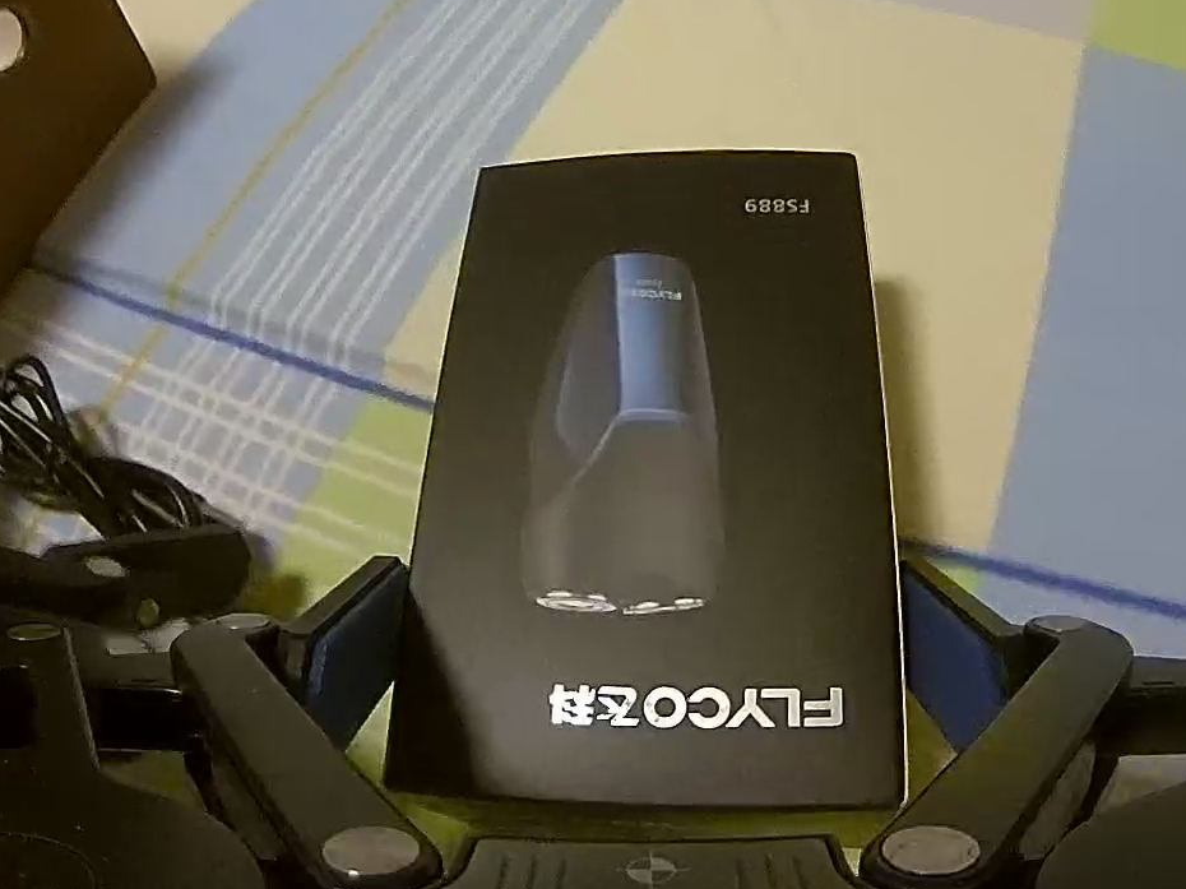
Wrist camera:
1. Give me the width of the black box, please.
The black box measures 7 cm across.
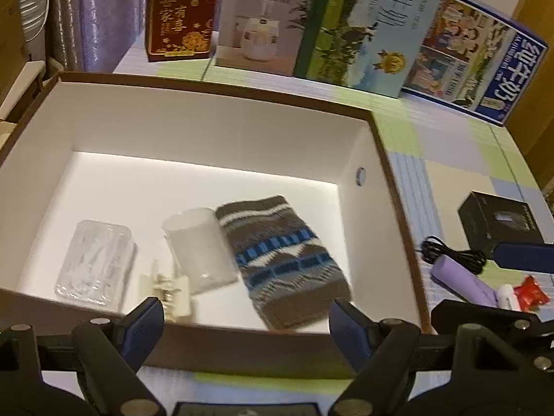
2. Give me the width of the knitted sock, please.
The knitted sock measures 9 cm across.
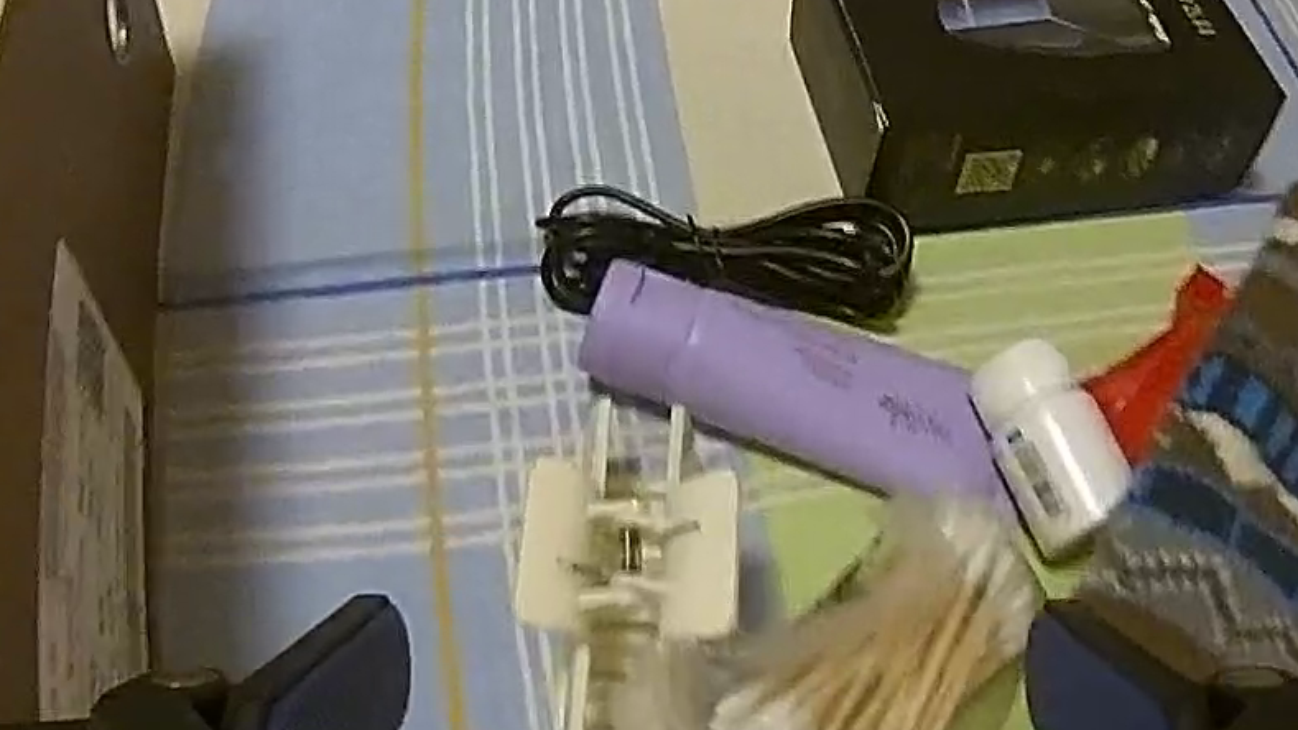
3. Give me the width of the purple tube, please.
The purple tube measures 3 cm across.
